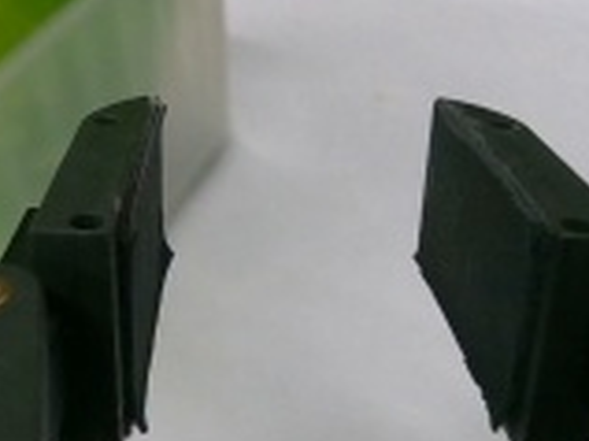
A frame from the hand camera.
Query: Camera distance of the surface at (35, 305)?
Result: about 6.9 centimeters
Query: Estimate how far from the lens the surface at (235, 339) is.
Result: about 21.5 centimeters
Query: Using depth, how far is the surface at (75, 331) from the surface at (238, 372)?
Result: about 13.5 centimeters
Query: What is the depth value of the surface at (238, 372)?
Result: about 20.8 centimeters
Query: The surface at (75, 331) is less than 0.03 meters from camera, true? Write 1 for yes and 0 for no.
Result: 0
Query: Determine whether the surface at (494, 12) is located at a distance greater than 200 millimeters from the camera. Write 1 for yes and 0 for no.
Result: 1
